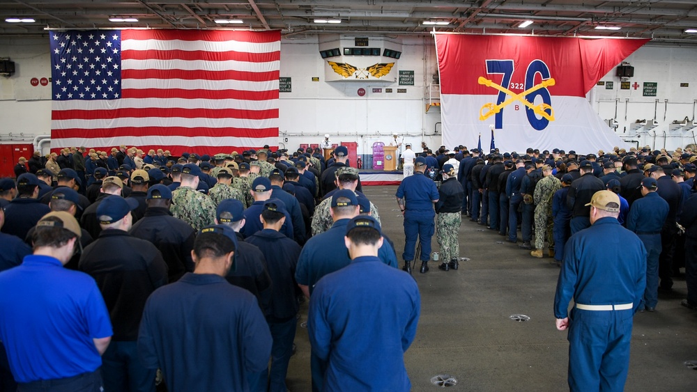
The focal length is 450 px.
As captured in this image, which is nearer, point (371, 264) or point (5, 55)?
point (371, 264)

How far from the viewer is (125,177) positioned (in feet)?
23.5

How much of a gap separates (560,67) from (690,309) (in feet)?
52.9

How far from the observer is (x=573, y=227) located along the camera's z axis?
23.0 ft

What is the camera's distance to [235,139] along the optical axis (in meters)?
18.1

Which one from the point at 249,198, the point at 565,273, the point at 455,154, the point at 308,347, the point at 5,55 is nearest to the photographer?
the point at 565,273

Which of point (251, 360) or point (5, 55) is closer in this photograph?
point (251, 360)

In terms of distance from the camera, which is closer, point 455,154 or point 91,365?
point 91,365

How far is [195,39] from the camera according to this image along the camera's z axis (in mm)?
17578

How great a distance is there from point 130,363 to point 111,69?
56.9 feet

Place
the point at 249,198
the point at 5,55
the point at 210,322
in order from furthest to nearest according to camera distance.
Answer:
the point at 5,55 > the point at 249,198 > the point at 210,322

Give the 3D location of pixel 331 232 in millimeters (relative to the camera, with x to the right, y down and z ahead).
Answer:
(-122, 259, 3225)

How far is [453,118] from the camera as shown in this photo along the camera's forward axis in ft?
62.4

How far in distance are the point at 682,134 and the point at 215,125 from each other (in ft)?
71.8

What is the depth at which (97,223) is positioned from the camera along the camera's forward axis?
4715 millimetres

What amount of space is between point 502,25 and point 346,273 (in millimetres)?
20228

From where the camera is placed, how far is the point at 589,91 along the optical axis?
2117 centimetres

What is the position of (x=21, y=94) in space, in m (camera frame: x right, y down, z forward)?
(-14.21, -4.42, 19.56)

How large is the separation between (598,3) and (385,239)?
1753 cm

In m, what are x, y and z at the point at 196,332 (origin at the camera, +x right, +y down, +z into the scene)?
(-0.77, 0.69, 2.28)

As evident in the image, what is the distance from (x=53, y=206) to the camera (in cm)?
416

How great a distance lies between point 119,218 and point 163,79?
16.2 meters

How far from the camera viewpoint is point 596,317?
331cm
